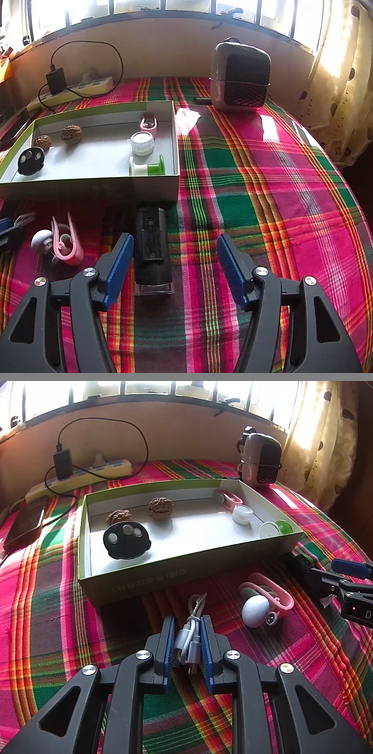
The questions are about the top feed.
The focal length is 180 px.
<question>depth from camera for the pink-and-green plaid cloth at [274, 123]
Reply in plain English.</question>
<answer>In this image, the depth of the pink-and-green plaid cloth at [274, 123] is roughly 12 inches.</answer>
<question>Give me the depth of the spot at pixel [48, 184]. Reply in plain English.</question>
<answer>The spot at pixel [48, 184] lies at roughly 5 inches from the camera.</answer>
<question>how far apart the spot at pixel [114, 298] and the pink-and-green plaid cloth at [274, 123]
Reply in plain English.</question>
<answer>A straight line from the spot at pixel [114, 298] to the pink-and-green plaid cloth at [274, 123] would be 14 inches long.</answer>
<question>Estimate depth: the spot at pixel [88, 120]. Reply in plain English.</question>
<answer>From where the picture was taken, the spot at pixel [88, 120] is about 9 inches away.</answer>
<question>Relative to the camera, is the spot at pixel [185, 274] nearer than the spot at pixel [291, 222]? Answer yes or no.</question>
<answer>Yes.</answer>
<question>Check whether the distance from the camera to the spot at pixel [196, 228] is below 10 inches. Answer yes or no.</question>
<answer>Yes.</answer>
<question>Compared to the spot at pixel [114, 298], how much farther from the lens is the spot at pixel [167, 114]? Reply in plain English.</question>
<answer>With the spot at pixel [114, 298] set to zero depth, the spot at pixel [167, 114] sits at 7 inches.</answer>
